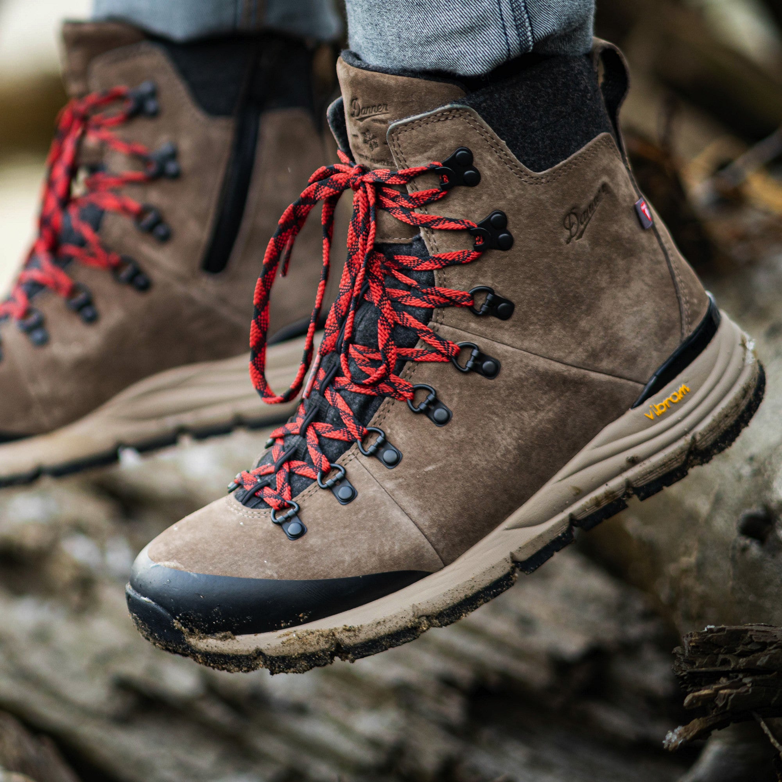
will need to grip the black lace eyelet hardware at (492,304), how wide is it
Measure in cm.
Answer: 1.0 cm.
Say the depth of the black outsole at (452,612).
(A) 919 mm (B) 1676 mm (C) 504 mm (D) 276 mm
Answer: C
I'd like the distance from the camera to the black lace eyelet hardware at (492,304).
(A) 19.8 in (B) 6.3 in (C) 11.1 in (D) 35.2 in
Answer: A
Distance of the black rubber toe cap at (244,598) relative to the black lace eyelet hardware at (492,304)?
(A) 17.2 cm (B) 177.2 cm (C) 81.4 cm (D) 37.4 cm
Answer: A
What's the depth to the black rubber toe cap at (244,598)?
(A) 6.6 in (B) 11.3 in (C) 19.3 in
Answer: C
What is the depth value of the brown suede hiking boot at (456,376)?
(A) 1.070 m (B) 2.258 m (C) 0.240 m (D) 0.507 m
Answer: D
